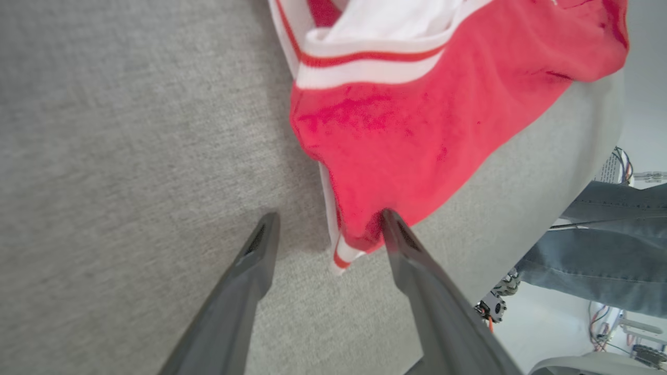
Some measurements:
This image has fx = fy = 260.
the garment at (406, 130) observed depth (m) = 0.135
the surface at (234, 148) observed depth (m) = 0.114
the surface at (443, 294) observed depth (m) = 0.068
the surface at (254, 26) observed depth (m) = 0.117
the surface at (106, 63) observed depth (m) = 0.095
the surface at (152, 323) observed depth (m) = 0.103
